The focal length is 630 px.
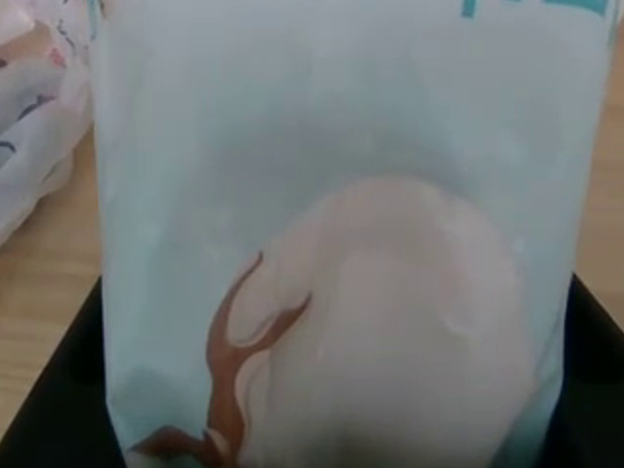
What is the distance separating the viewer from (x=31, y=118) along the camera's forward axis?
0.269m

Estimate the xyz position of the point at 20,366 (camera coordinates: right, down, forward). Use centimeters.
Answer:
(-10.6, 4.8, 22.1)

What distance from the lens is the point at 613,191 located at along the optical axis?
311mm

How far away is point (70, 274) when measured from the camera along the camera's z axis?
262 millimetres

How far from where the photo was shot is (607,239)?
29.5 cm

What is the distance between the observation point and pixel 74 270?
0.866 ft

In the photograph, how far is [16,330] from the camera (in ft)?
0.771

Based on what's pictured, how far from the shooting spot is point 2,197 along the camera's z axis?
0.242m

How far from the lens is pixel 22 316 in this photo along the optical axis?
0.241 metres

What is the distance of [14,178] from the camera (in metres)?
0.249
